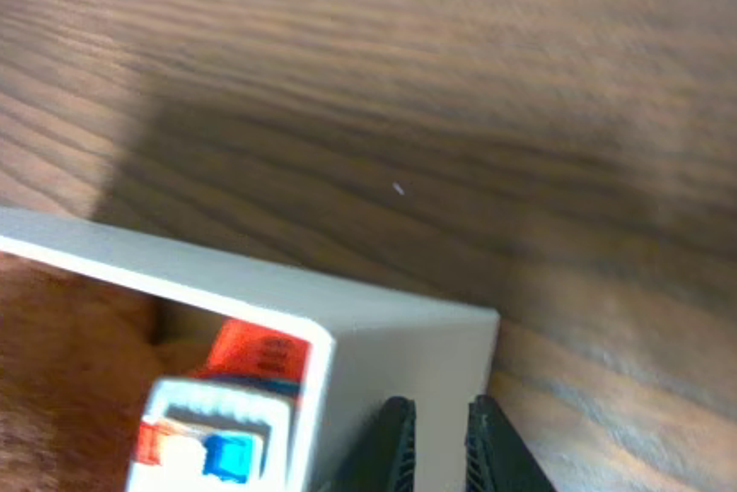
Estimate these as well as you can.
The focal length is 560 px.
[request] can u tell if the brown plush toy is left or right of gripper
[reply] left
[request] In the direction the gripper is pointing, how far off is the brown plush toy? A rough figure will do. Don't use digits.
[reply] four centimetres
